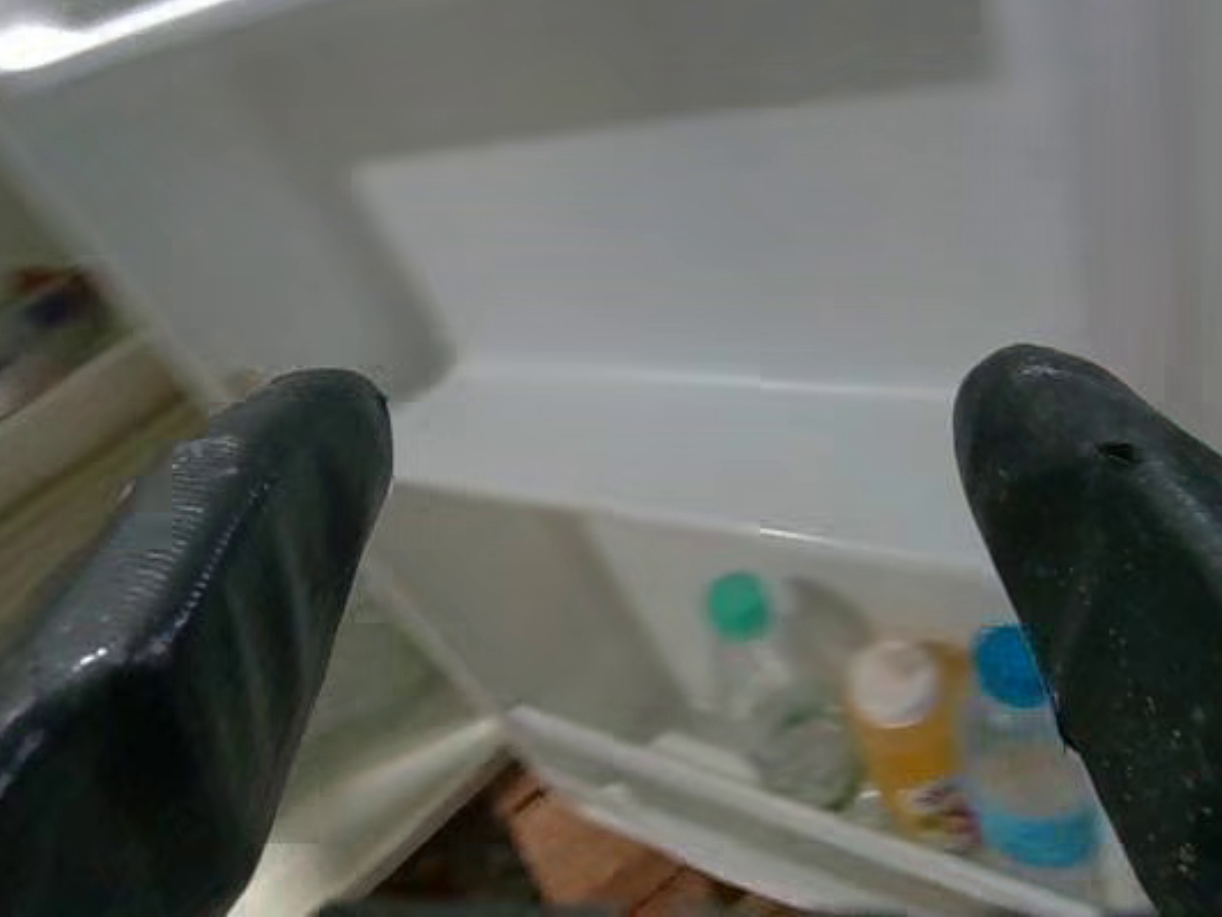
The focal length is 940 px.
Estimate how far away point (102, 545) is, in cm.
6.3
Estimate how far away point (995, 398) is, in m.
0.094
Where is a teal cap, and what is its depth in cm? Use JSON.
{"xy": [738, 605], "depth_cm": 46.4}
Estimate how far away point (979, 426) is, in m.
0.097
